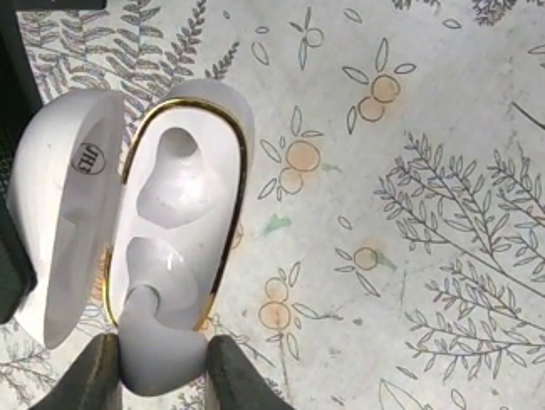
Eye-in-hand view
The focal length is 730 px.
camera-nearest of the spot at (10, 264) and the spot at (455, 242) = the spot at (10, 264)
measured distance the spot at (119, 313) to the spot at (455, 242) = 145 mm
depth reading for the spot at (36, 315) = 130 mm
